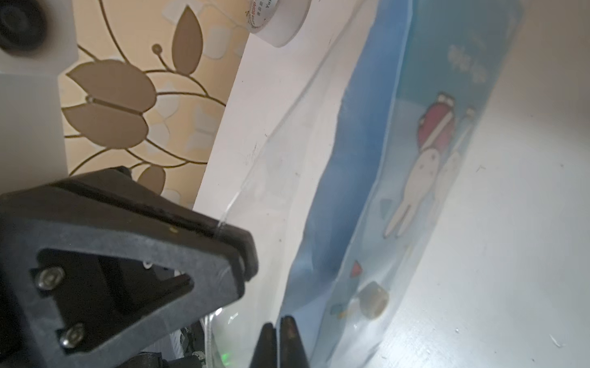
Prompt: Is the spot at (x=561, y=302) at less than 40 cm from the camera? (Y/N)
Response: Y

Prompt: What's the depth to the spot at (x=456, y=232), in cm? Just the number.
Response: 21.5

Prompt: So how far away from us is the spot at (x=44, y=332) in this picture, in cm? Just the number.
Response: 9.0

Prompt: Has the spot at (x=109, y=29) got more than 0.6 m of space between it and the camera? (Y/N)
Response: N

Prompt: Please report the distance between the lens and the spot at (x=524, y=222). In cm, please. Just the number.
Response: 18.9

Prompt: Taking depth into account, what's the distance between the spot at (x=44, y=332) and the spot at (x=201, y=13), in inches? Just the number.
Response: 21.5

